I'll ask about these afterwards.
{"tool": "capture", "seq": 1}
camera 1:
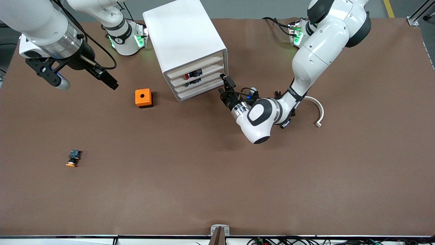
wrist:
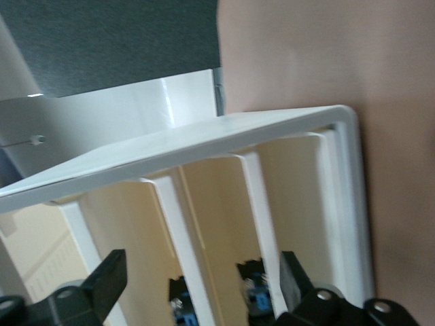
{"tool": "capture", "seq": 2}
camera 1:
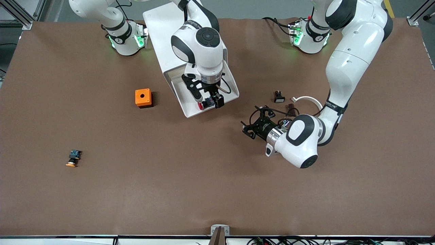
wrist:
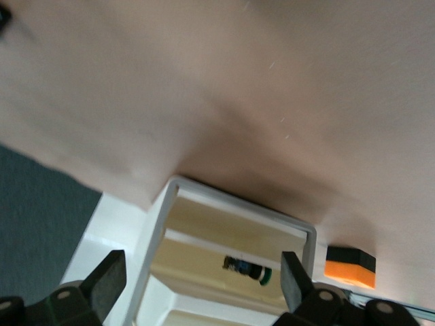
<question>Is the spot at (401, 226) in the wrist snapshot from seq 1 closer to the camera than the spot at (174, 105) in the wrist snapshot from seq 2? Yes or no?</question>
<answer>Yes.</answer>
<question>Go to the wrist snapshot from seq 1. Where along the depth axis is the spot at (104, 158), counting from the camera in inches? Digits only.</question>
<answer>9.7</answer>
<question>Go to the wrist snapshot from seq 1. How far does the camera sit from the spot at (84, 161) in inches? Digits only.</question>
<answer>10.7</answer>
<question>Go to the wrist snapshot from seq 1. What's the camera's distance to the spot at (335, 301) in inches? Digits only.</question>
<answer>4.0</answer>
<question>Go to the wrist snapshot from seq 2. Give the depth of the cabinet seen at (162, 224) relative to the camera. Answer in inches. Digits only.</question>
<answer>15.2</answer>
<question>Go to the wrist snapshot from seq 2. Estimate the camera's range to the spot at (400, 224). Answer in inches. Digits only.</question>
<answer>14.0</answer>
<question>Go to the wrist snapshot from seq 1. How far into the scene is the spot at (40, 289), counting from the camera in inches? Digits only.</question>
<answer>8.8</answer>
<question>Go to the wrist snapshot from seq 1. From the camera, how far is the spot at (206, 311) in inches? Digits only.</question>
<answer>8.7</answer>
